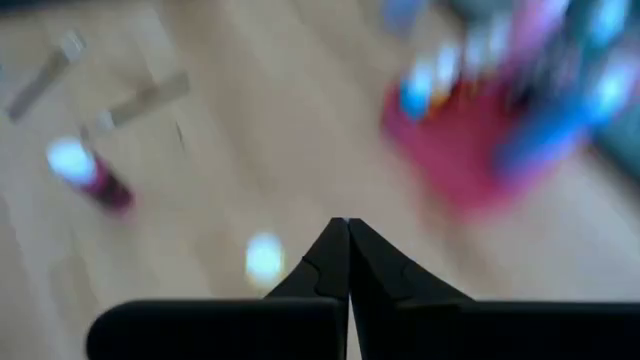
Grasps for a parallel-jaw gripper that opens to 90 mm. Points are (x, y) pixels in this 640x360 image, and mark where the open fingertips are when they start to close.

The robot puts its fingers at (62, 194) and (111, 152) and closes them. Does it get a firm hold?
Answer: Yes

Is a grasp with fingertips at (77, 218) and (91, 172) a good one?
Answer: No

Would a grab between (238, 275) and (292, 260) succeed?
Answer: Yes

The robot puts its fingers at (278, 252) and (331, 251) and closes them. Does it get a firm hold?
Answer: No

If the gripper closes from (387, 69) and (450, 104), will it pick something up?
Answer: Yes

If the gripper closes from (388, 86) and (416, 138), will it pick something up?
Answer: No

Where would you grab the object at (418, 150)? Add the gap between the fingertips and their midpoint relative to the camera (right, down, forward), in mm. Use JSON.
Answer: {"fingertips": [[413, 67], [438, 107]], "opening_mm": 59, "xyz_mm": [123, -104, 373]}

